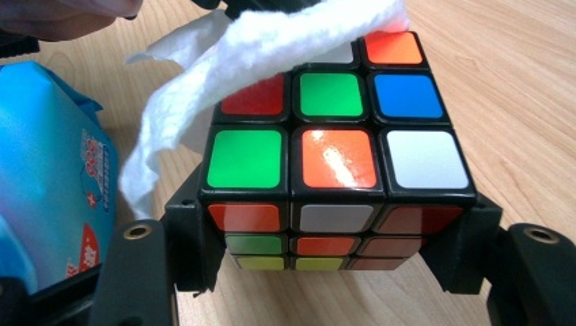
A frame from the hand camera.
the surface at x=561, y=88 distance from viewpoint:
0.207m
the surface at x=510, y=140 camera distance:
0.179m
the surface at x=351, y=310-the surface at x=310, y=208 closer to camera:
the surface at x=310, y=208
greater camera distance (the surface at x=317, y=124, the surface at x=482, y=79):
the surface at x=482, y=79
the cube near x=333, y=156 depth from viewpoint:
0.067m
viewer distance to the surface at x=461, y=179:
0.064m
